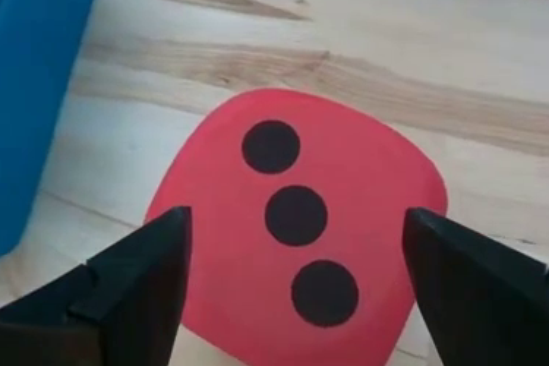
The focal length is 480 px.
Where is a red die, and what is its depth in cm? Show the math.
Location: (297, 177)
Opposite edges: (233, 355), (354, 111)
Span in the image = sqrt((354 - 233)**2 + (355 - 111)**2) = 272 px
True span ~ 7.7 cm
Depth = focal length * true span / span in the image = 480 * 7.7 / 272 = 13.6 cm
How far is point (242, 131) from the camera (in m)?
0.144
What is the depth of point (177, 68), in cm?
25.1
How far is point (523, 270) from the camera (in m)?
0.072
